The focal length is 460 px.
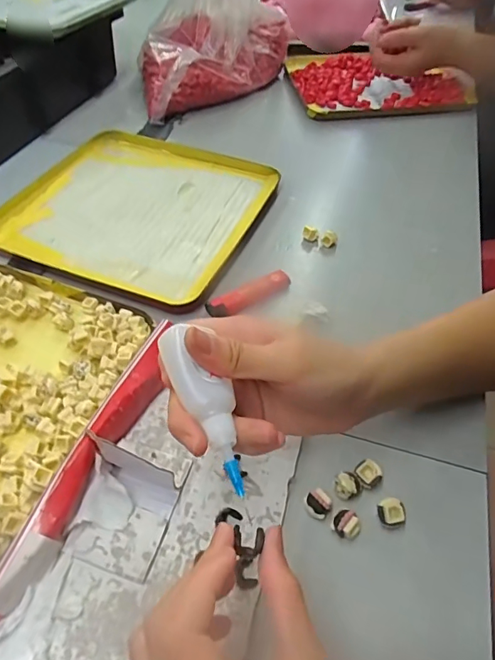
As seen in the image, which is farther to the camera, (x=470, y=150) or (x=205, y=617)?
(x=470, y=150)

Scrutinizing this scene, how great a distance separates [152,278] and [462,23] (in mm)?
1001

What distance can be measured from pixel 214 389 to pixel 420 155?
65.4cm

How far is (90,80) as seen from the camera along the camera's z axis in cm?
66.4

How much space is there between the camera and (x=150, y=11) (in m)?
0.773

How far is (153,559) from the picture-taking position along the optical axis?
0.258 metres

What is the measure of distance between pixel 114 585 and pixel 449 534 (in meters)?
0.202

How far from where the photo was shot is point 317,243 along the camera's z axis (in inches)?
17.93

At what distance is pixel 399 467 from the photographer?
304mm

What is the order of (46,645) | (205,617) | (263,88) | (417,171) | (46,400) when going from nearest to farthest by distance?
(205,617)
(46,645)
(46,400)
(263,88)
(417,171)

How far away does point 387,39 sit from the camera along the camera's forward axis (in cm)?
63.2

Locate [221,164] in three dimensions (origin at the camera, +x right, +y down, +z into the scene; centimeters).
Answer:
(-3.1, -19.5, 54.0)

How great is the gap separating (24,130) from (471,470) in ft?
1.858

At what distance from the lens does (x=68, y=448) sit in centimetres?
29.2

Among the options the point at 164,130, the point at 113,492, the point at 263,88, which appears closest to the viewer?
the point at 113,492

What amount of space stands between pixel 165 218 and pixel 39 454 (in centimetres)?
27.0

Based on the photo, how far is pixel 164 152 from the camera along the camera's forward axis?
549mm

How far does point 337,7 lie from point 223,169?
0.548 meters

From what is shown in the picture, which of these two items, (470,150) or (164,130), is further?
(470,150)

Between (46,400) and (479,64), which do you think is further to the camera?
(479,64)

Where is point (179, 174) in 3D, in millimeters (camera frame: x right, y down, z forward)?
(-78, -178, 524)

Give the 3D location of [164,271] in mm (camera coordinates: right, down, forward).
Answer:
(-76, -53, 416)

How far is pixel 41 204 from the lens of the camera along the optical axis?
0.468 m
